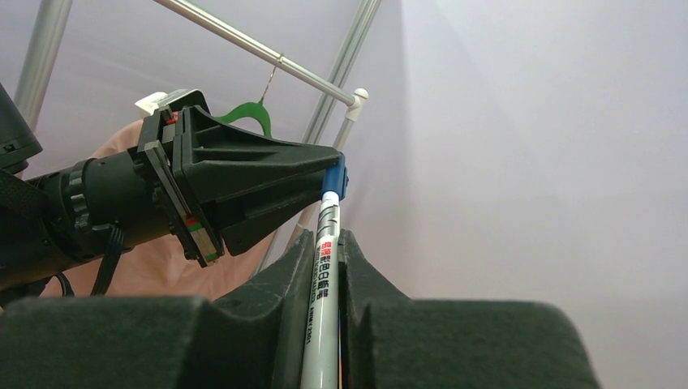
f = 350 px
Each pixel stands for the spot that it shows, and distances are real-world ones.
[request] Say how far point (519,61) is from point (243,38). Reply in plain English.
[reply] Between point (519,61) and point (243,38), the distance is 0.520 m.
[request] What's the z-distance of point (243,38) from the camera? Reply in plain English.
[reply] The camera is separated from point (243,38) by 0.450 m.
[request] Report the point-to-point distance between point (229,339) and point (668,220). Reply in plain English.
[reply] As the crow flies, point (229,339) to point (668,220) is 0.713 m.
[request] Quick one: depth of point (519,61)? Reply in plain English.
[reply] The camera sees point (519,61) at a depth of 0.666 m.
[request] How far from point (88,148) is point (79,112)? Reply in plain English.
[reply] A string stretched from point (79,112) to point (88,148) would measure 0.060 m.
